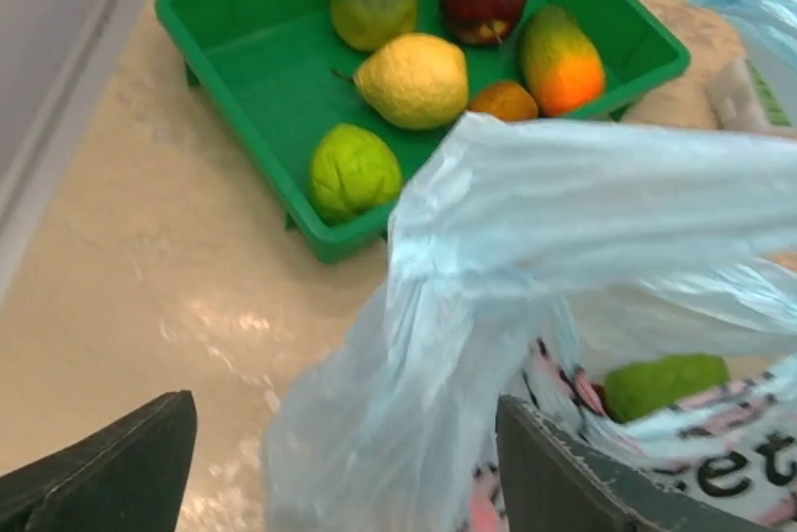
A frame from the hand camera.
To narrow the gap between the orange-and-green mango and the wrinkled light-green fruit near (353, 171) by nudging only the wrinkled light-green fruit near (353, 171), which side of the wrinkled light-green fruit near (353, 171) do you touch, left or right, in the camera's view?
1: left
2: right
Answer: 1: left
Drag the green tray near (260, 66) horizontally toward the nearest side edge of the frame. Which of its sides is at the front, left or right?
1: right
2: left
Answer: 2: left
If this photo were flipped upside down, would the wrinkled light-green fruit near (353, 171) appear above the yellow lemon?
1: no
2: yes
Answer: 2: yes
